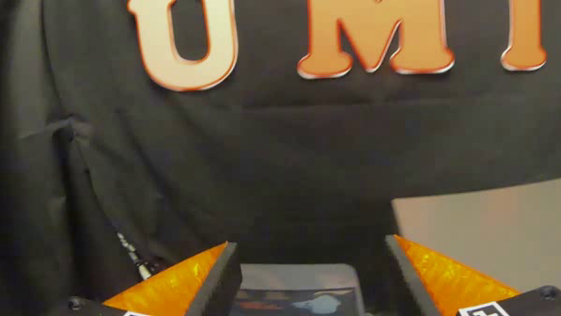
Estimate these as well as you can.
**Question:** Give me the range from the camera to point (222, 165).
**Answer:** 29.5 inches

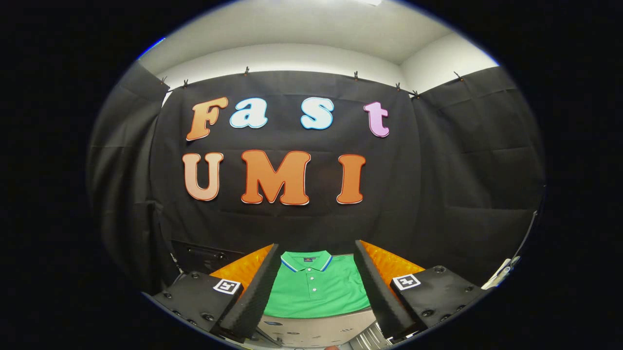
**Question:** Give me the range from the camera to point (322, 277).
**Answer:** 14.2 inches

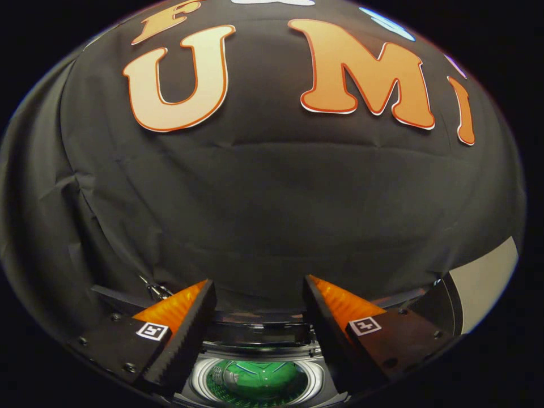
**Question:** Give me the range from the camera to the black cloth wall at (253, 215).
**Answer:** 17.5 inches

